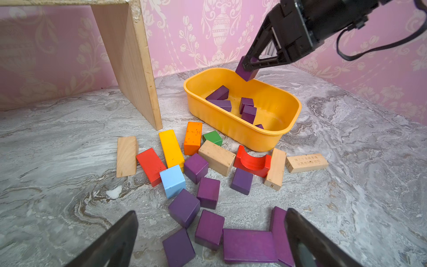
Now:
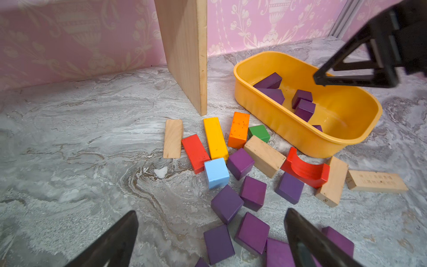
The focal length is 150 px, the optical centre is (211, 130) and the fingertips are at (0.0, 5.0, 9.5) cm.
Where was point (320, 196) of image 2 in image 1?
[267, 183]
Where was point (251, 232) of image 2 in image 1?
[208, 227]
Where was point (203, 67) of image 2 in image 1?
[150, 83]
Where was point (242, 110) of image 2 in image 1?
[197, 120]
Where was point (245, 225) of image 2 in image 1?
[202, 222]
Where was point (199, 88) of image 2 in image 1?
[150, 103]
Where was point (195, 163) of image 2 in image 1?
[151, 175]
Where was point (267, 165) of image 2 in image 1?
[220, 165]
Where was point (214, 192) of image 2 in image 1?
[173, 200]
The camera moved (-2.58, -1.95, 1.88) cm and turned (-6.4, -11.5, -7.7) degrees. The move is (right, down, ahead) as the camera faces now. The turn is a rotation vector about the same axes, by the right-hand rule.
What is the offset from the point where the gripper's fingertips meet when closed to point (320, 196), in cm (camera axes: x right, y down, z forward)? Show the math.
Match in image 1: (267, 183)
Lens distortion: small
Without the rotation = (267, 183) rotated by (6.4, 11.5, 7.7) degrees = (294, 178)
Shift in x = 294 - 320 = -26 px
Pixels from centre = 294 - 211 = 83 px
Depth = (focal length * move right - pixels from centre * move ahead) / shift = (150 * (-2.58) - 83 * 1.88) / (-26) = (-387 - 156.04) / (-26) = -543.04 / (-26) = 20.9 cm
Right of the camera ~ 15.1 cm
Down from the camera ~ 8.6 cm
From the fingertips = (right, down, depth) - fingertips = (15.1, 8.6, 20.9) - (0.0, 5.0, 9.5) = (15.1, 3.6, 11.4) cm
Would the fingertips close on that exact spot? no
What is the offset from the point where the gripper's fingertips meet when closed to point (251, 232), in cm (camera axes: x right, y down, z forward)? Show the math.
Match in image 1: (208, 227)
Lens distortion: small
Without the rotation = (208, 227) rotated by (6.4, 11.5, 7.7) degrees = (226, 206)
Shift in y = 206 - 232 = -26 px
Pixels from centre = 206 - 130 = 76 px
Depth = (focal length * move down - pixels from centre * move ahead) / shift = (150 * (-1.95) - 76 * 1.88) / (-26) = (-292.5 - 142.88) / (-26) = -435.38 / (-26) = 16.7 cm
Right of the camera ~ 4.5 cm
Down from the camera ~ 10.6 cm
From the fingertips = (right, down, depth) - fingertips = (4.5, 10.6, 16.7) - (0.0, 5.0, 9.5) = (4.5, 5.6, 7.2) cm
Would the fingertips close on that exact spot? no
